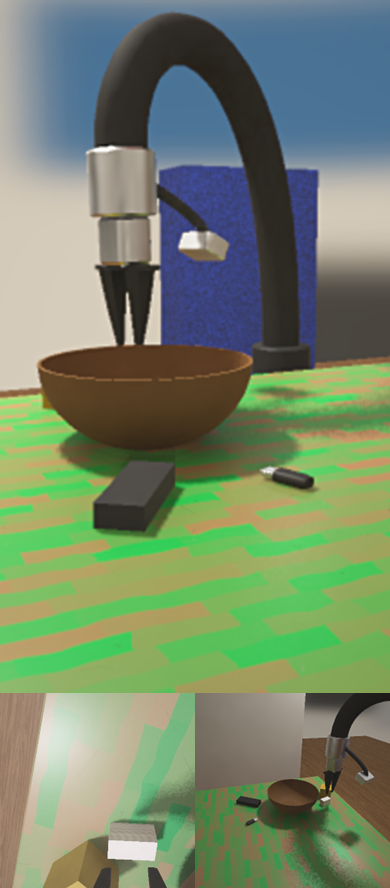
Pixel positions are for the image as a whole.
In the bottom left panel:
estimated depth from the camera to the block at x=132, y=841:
6.6 inches
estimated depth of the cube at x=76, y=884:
6.4 inches
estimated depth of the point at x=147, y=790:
6.8 inches
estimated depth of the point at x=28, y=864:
8.9 inches
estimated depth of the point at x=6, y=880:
60.7 inches
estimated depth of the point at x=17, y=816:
50.9 inches
